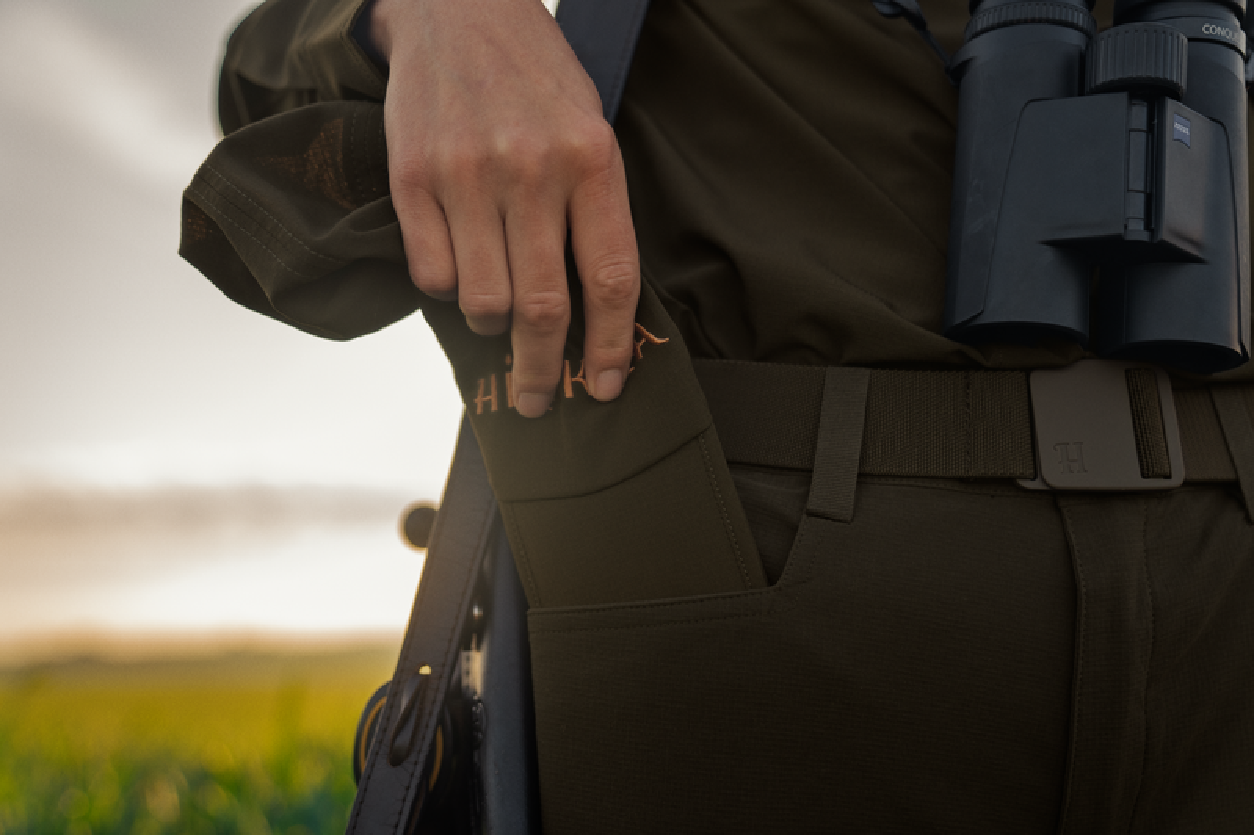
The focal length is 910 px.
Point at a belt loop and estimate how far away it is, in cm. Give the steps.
Pixel: (839, 444)
Endpoints: (828, 517), (848, 368)
Size in pixels = √((848 - 828)² + (517 - 368)²) = 150 px
True size ≈ 5.4 cm
Distance = focal length × true size / size in pixels = 910 × 5.4 / 150 = 32.8 cm
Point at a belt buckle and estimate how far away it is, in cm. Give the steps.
Pixel: (1096, 430)
Endpoints: (1032, 400), (1184, 469)
Size in pixels = √((1184 - 1032)² + (469 - 400)²) = 167 px
True size ≈ 5.9 cm
Distance = focal length × true size / size in pixels = 910 × 5.9 / 167 = 32.1 cm
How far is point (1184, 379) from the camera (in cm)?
33.6
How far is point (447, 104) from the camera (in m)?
0.299
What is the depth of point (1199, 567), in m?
0.314
